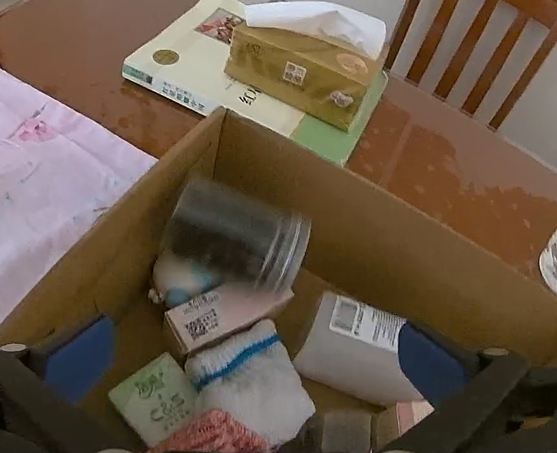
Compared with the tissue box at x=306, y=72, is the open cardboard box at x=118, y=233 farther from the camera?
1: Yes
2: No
2
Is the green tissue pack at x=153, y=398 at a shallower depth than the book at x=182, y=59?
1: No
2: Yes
2
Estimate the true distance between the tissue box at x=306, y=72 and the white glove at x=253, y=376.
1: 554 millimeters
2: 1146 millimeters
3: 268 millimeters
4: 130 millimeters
3
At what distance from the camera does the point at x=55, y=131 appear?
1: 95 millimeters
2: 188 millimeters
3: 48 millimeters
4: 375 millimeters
4
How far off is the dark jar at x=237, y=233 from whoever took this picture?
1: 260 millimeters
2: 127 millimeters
1
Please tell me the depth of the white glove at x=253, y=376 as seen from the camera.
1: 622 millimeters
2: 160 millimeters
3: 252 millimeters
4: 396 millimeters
3
